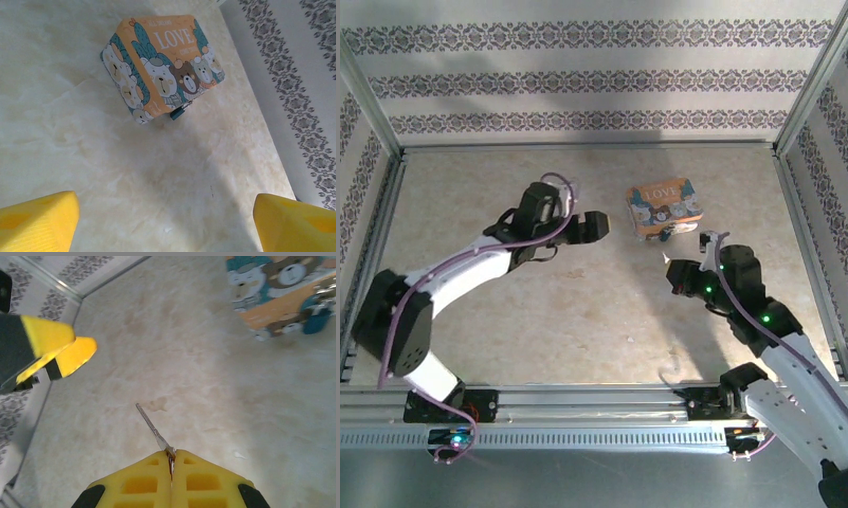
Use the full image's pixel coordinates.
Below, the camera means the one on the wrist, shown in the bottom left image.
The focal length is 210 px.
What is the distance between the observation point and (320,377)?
0.23m

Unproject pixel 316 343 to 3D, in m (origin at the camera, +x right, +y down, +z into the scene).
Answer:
(0.175, -0.048, 0.241)

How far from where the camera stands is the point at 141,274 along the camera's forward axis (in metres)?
0.58

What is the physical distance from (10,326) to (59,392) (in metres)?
0.55

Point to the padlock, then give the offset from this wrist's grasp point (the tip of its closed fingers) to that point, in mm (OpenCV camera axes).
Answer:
(317, 320), offset (165, -106, 133)

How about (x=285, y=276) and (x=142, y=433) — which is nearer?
(x=285, y=276)

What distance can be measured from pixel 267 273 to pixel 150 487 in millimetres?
254

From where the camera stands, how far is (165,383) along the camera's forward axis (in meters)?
0.37

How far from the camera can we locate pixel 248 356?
290 millimetres

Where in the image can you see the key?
(152,426)

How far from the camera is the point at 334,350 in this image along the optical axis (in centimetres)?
22.8

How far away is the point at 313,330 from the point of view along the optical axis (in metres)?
0.24

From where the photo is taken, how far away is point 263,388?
0.26 m

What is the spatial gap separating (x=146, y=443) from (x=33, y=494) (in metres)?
0.40

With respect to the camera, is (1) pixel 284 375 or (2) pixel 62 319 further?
(2) pixel 62 319

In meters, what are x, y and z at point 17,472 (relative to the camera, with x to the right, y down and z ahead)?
(-0.503, 0.293, 0.681)

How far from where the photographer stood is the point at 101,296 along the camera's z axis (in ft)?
2.33

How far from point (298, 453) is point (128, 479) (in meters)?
0.21

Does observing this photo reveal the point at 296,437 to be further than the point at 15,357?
Yes
